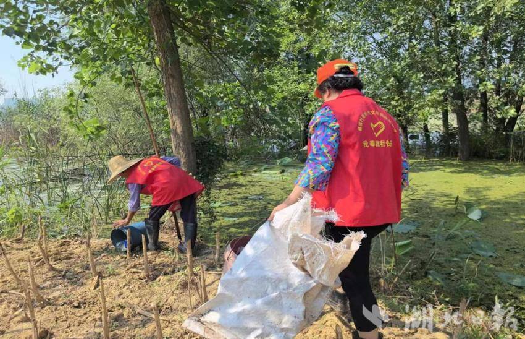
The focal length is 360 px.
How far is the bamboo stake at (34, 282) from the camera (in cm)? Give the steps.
Endpoints: (28, 259), (46, 305)
True size ≈ 33.3 cm
Size in the image = sqrt((46 - 28)^2 + (305 - 259)^2) = 49 px
Depth = focal length * true size / size in the image = 360 * 33.3 / 49 = 244.7 cm
